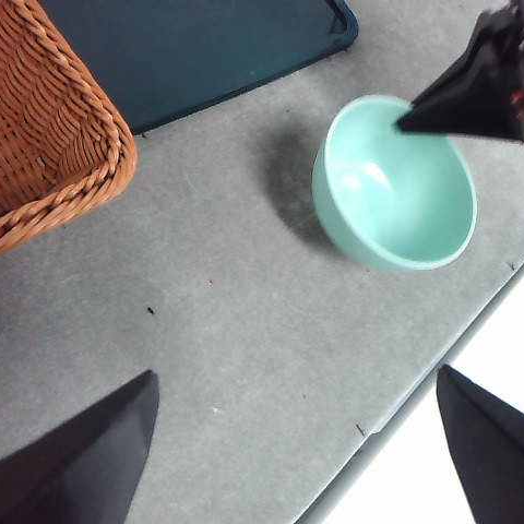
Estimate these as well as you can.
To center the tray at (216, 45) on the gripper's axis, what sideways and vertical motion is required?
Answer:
left 6.6 cm / up 9.4 cm
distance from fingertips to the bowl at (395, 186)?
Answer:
29.0 cm
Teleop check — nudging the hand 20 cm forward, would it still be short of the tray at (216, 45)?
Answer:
yes
